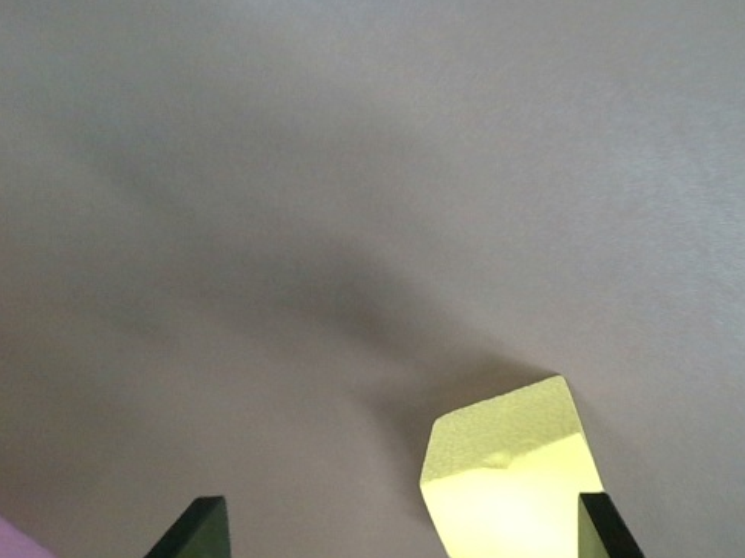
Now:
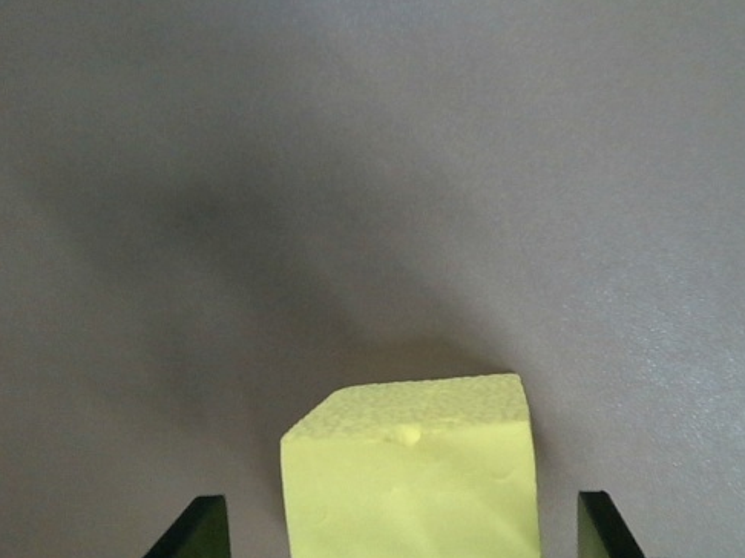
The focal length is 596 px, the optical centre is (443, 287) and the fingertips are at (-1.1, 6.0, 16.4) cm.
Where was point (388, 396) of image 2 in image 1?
[475, 422]
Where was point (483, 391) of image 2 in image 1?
[542, 403]
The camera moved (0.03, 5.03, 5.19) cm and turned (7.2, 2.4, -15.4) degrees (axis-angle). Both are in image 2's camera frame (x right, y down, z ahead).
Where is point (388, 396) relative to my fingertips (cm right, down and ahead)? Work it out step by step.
Match in image 1: (475, 422)
Lens distortion: small
With the camera's turn undone = (475, 422) rotated by (-7.2, -2.4, 15.4) degrees = (402, 503)
Shift in y = 503 - 396 = 107 px
Pixels from centre = 503 - 287 = 216 px
Depth = (focal length · move down - pixels from centre · move ahead) / shift = (596 · 5.03 - 216 · 5.19) / 107 = (2997.88 - 1121.04) / 107 = 1876.84 / 107 = 17.5 cm
Right of the camera = (x - centre x) · depth / focal length = (388 - 443) · 17.5 / 596 = -1.6 cm
Down from the camera = (y - centre y) · depth / focal length = (396 - 287) · 17.5 / 596 = 3.2 cm
From the fingertips = (right, down, depth) - fingertips = (-1.6, 3.2, 17.5) - (-1.1, 6.0, 16.4) = (-0.5, -2.8, 1.1) cm
Would the fingertips close on that exact spot? no
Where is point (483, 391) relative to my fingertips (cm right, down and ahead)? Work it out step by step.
Match in image 1: (542, 403)
Lens distortion: small
With the camera's turn undone = (542, 403) rotated by (-7.2, -2.4, 15.4) degrees = (474, 501)
Shift in y = 501 - 391 = 110 px
Pixels from centre = 501 - 287 = 214 px
Depth = (focal length · move down - pixels from centre · move ahead) / shift = (596 · 5.03 - 214 · 5.19) / 110 = (2997.88 - 1110.66) / 110 = 1887.22 / 110 = 17.2 cm
Right of the camera = (x - centre x) · depth / focal length = (483 - 443) · 17.2 / 596 = 1.2 cm
Down from the camera = (y - centre y) · depth / focal length = (391 - 287) · 17.2 / 596 = 3.0 cm
From the fingertips = (right, down, depth) - fingertips = (1.2, 3.0, 17.2) - (-1.1, 6.0, 16.4) = (2.3, -3.0, 0.8) cm
Would the fingertips close on that exact spot? no
